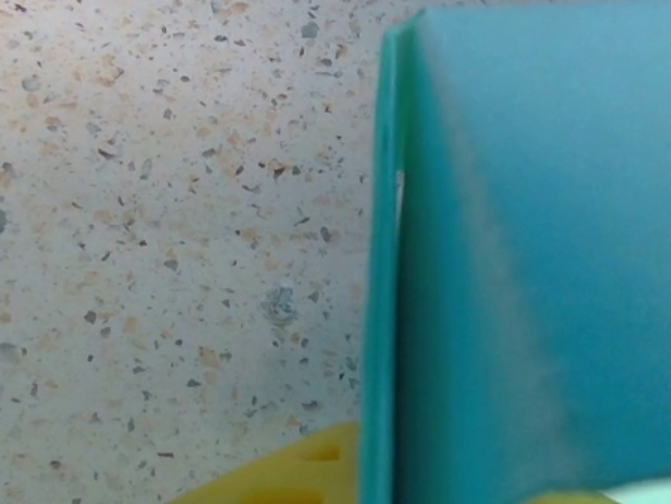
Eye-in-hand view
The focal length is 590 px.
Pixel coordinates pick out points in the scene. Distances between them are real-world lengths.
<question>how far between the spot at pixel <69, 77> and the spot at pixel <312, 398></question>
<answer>approx 0.094m</answer>
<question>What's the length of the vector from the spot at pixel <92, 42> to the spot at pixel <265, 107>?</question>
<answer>~0.044m</answer>
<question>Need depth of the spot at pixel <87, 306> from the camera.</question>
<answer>Approximately 0.130m.</answer>
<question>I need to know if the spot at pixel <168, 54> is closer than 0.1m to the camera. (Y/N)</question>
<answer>N</answer>
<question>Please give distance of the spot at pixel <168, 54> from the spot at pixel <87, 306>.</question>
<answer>0.063m or so.</answer>
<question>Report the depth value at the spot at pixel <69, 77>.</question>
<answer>Somewhere near 0.142m.</answer>
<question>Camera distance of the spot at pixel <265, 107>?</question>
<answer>I'd estimate 0.144m.</answer>
